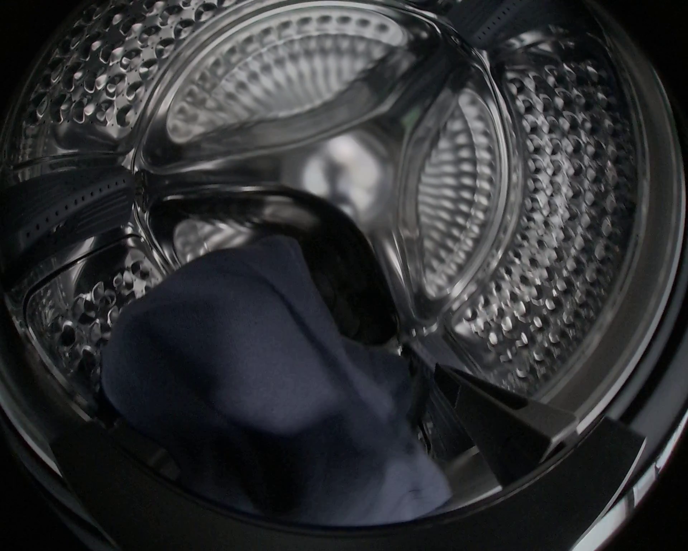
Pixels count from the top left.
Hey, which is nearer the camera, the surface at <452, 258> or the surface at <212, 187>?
Closer: the surface at <212, 187>
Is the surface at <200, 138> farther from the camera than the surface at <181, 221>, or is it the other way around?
I'd go with the surface at <181, 221>.
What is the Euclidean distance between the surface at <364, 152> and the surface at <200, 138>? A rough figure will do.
~16 centimetres
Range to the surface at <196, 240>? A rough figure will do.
17 centimetres or so.
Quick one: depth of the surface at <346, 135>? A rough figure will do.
Looks like 13 centimetres.
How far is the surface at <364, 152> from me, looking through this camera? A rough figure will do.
Roughly 14 centimetres from the viewpoint.
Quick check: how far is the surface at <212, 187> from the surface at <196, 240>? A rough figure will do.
Straight line: 7 centimetres.
